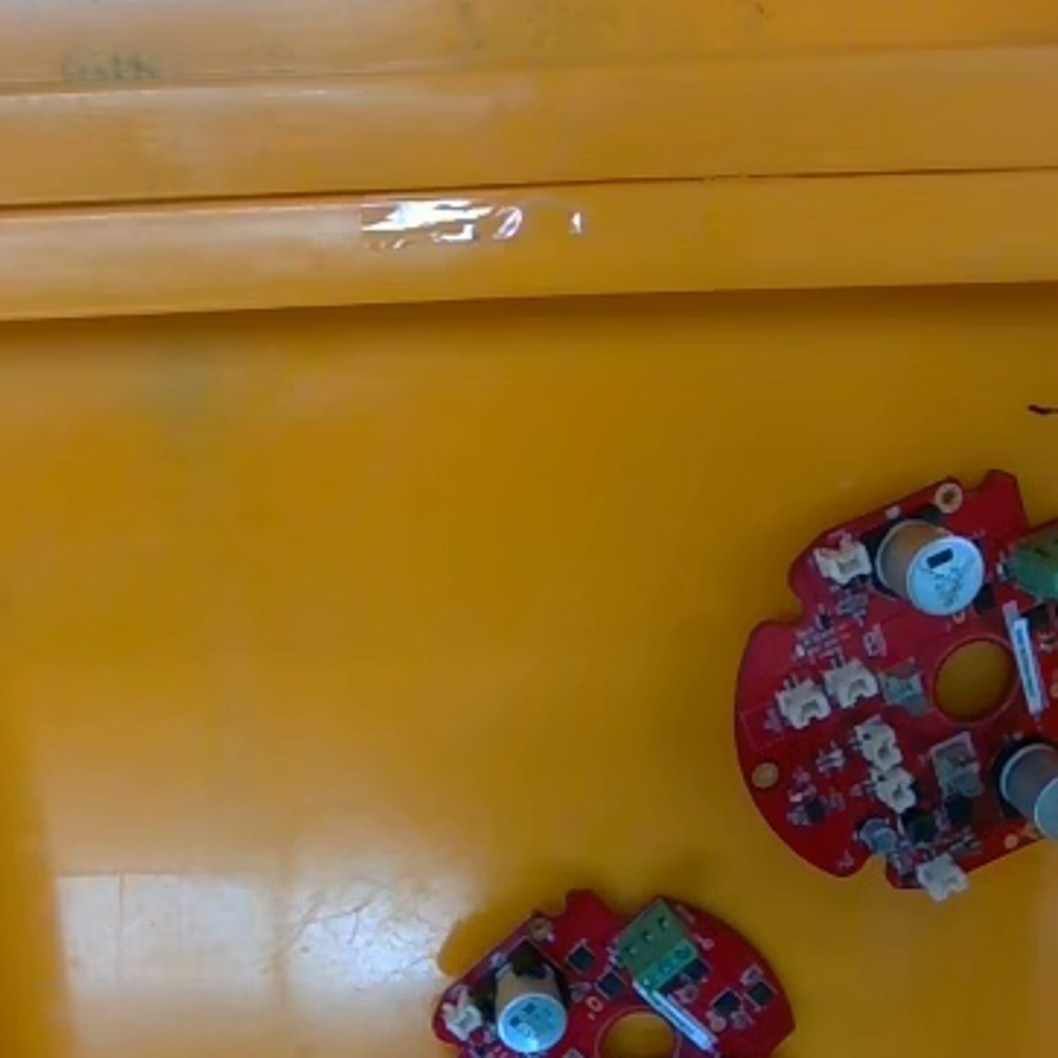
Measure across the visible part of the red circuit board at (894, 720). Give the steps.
Real span: about 7.4 cm
Edges: (782, 837), (1023, 589)
Span in pixels = sqrt((1023 - 782)^2 + (837 - 589)^2) = 346 px
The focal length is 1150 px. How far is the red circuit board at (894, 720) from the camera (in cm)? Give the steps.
Distance from the camera = focal length * real span / span in pixels = 1150 * 7.4 / 346 = 24.6 cm
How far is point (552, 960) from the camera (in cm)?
27.4
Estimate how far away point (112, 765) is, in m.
0.265
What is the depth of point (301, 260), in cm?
16.2
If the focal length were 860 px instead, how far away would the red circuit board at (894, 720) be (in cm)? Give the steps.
Distance from the camera = focal length * real span / span in pixels = 860 * 7.4 / 346 = 18.4 cm
